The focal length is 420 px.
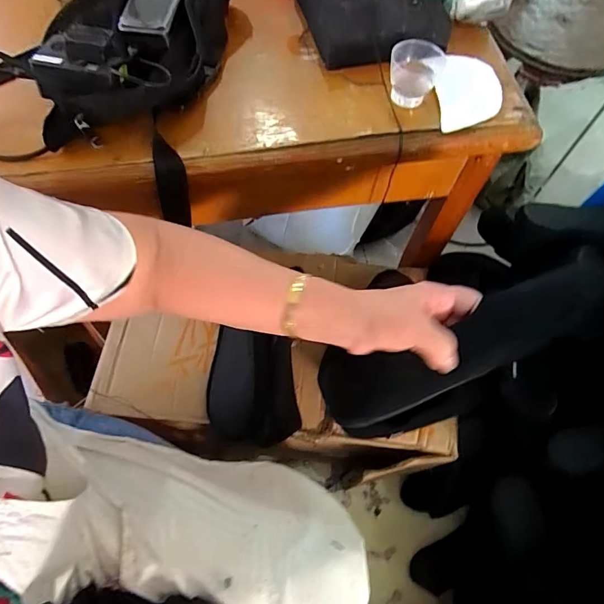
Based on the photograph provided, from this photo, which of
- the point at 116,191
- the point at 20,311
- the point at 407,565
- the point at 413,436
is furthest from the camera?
the point at 407,565

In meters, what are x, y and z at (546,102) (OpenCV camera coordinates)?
(0.824, -0.665, 1.527)

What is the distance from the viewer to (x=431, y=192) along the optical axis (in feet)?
1.892

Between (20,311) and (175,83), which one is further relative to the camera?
(175,83)

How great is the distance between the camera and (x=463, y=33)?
0.572 metres

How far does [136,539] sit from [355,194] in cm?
45.7

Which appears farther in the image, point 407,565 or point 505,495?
point 407,565

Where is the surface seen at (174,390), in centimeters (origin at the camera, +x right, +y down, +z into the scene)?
(-19.5, 13.6, 61.9)

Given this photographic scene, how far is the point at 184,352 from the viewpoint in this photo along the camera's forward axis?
2.063 ft

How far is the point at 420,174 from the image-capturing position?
543 millimetres

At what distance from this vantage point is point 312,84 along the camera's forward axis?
0.489 m

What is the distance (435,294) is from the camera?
35.1 centimetres

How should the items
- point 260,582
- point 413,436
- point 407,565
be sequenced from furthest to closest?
point 407,565 > point 413,436 > point 260,582

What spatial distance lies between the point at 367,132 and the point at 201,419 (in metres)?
0.437

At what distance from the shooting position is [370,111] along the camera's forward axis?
1.580 feet

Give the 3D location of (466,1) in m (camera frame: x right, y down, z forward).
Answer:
(0.187, -0.339, 0.525)

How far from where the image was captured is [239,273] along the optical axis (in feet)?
1.275

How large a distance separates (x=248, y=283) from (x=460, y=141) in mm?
290

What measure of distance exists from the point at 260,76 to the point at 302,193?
132 millimetres

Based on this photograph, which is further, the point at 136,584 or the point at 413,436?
the point at 413,436

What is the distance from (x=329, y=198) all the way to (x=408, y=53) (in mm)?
166

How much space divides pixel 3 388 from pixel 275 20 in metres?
0.505

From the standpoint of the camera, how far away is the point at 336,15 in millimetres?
491
